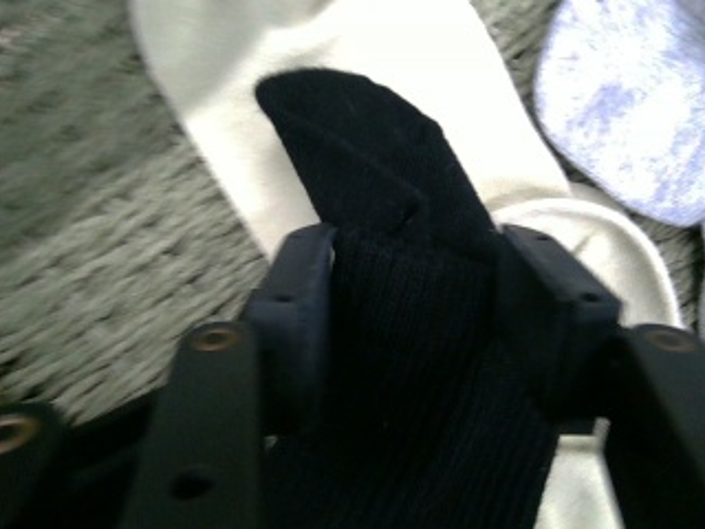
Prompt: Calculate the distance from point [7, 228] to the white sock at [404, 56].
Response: 11.3 cm

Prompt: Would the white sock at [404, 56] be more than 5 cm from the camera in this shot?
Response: yes

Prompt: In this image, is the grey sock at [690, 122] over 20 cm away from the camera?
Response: no

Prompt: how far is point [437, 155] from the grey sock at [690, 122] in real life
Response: 6.9 cm

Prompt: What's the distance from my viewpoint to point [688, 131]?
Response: 11.4 cm

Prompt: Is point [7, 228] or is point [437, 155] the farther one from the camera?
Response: point [7, 228]

